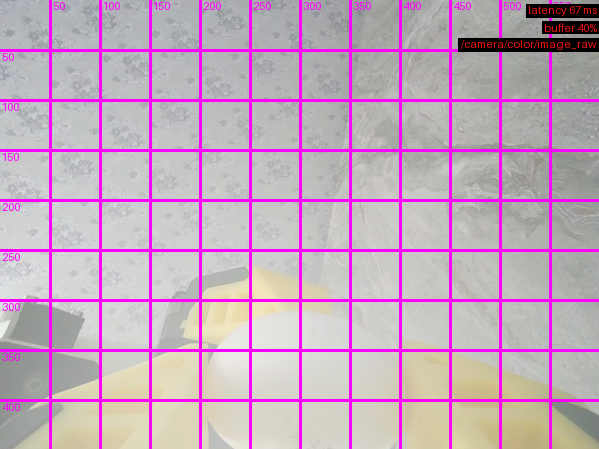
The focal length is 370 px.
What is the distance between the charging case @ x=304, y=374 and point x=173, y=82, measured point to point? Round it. Taking depth into account, the charging case @ x=304, y=374 and point x=173, y=82 are 0.64 meters apart.
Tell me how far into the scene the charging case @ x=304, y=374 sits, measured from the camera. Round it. The charging case @ x=304, y=374 is at a depth of 0.07 meters.
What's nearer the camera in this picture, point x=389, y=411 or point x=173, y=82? Point x=389, y=411 and point x=173, y=82 differ in depth, and the closer of them is point x=389, y=411.
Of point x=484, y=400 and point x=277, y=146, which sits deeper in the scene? Between point x=484, y=400 and point x=277, y=146, the object deeper in the scene is point x=277, y=146.
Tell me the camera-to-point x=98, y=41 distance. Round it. The estimated depth of point x=98, y=41 from the camera is 0.57 meters.
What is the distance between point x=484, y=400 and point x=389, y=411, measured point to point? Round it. From point x=484, y=400 to point x=389, y=411 it is 0.02 meters.
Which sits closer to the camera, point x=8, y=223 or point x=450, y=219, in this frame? For point x=8, y=223 versus point x=450, y=219, closer to the camera is point x=450, y=219.
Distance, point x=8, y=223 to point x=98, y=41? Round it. As the crow flies, point x=8, y=223 to point x=98, y=41 is 0.32 meters.
